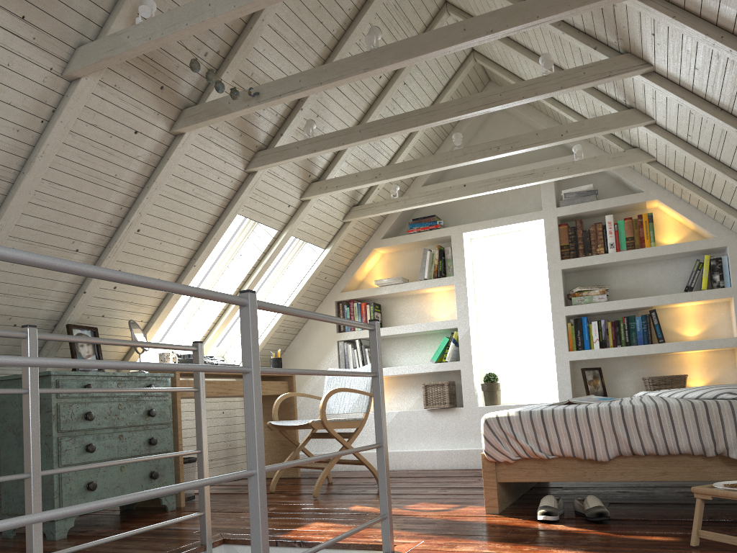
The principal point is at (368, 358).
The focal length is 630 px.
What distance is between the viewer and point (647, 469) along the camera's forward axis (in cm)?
258

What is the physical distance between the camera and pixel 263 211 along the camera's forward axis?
12.9ft

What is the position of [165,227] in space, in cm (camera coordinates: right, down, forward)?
(-110, -71, 344)

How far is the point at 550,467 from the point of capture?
2.74 metres

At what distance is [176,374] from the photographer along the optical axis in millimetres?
3676

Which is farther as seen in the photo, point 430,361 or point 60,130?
point 430,361

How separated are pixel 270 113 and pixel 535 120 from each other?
7.11ft

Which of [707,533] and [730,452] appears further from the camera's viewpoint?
[730,452]

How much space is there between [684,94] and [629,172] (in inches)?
67.9

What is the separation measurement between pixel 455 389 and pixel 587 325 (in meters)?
1.12

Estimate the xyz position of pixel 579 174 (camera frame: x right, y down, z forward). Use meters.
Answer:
(1.33, -1.16, 3.98)

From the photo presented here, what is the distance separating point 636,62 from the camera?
2.72 metres

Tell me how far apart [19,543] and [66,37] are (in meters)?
2.12

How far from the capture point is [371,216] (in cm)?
459

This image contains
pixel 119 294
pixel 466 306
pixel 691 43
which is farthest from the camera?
pixel 466 306

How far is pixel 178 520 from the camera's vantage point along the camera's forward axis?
2.42m

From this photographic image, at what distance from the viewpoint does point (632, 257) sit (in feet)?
14.1

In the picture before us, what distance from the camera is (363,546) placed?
2.38 metres

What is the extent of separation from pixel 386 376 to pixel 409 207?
4.51 feet

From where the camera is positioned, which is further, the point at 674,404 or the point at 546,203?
the point at 546,203

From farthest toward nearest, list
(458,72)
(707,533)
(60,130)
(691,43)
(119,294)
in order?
(458,72) > (119,294) > (60,130) > (691,43) > (707,533)

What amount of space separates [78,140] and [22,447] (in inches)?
56.1

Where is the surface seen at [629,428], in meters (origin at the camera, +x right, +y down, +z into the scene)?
(1.05, 0.28, 2.55)
